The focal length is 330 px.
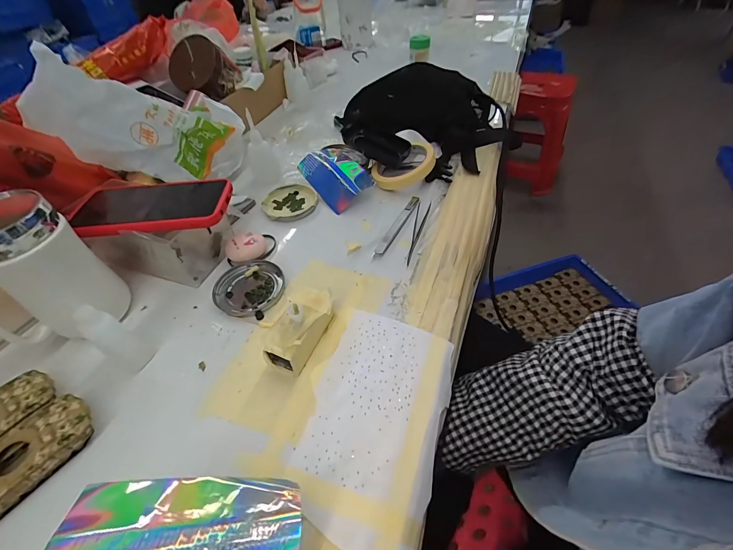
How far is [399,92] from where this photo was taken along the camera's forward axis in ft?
2.02

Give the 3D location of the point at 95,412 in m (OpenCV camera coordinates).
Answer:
(-0.239, 0.121, 0.292)

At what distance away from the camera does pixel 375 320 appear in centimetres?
34.5

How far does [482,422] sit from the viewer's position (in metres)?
0.38

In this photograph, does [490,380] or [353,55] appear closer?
[490,380]

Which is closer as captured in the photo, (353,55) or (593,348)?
(593,348)

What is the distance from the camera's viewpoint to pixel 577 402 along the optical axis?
13.13 inches

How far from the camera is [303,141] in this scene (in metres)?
0.62

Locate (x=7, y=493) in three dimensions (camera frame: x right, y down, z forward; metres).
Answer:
(-0.259, 0.158, 0.239)

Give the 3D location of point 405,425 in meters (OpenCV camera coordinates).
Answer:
(0.032, 0.124, 0.271)

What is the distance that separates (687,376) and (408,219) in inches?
12.09

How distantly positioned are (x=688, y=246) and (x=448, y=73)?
1664 mm

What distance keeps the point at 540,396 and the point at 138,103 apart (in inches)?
23.19

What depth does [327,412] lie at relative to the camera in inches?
11.21

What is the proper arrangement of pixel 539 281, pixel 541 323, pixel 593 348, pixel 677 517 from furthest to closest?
1. pixel 539 281
2. pixel 541 323
3. pixel 593 348
4. pixel 677 517

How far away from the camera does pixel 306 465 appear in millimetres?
258

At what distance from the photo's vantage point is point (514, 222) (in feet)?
5.50

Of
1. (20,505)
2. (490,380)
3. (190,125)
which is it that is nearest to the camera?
(20,505)

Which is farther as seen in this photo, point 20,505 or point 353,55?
point 353,55

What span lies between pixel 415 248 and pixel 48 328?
39.6 centimetres

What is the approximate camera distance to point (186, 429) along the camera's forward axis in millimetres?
284

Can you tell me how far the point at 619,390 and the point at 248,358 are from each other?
1.185 feet

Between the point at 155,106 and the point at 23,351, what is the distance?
316 mm
